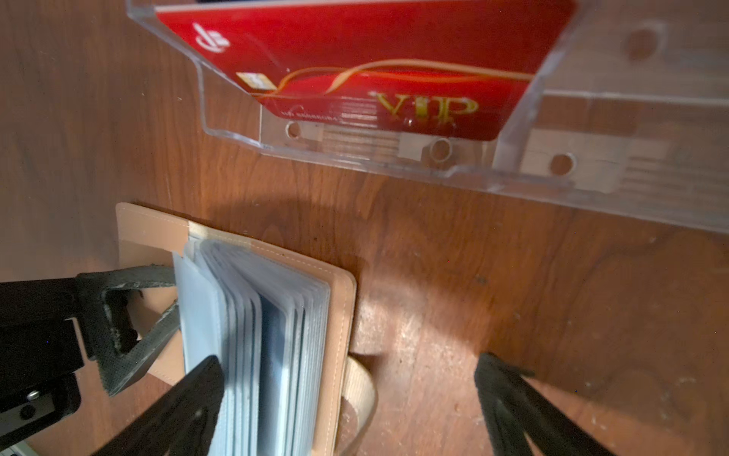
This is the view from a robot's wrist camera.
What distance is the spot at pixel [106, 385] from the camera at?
Around 149 millimeters.

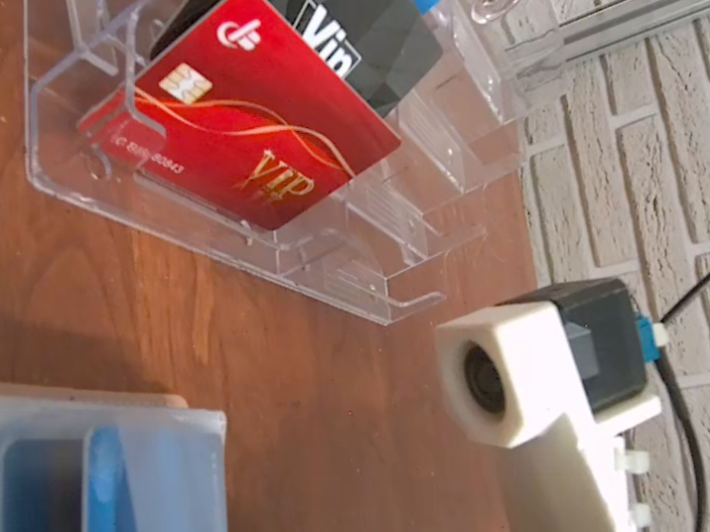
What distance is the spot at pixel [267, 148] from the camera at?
Around 196 millimeters.

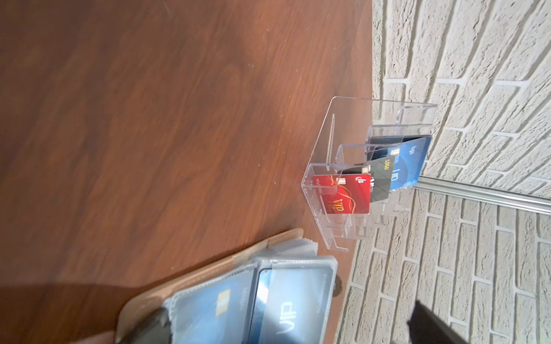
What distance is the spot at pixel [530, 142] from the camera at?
Around 512 millimeters.

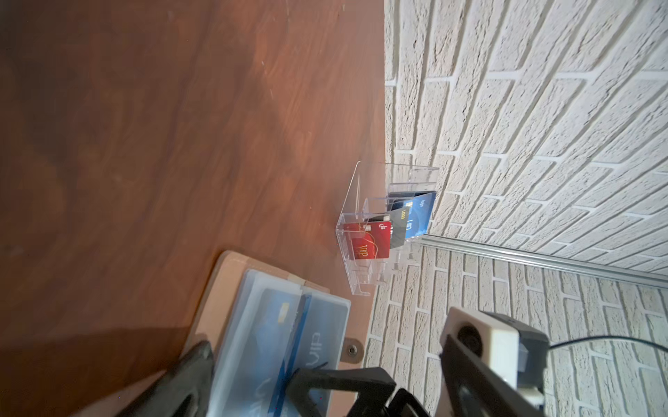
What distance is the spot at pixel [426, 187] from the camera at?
Around 273 millimeters.

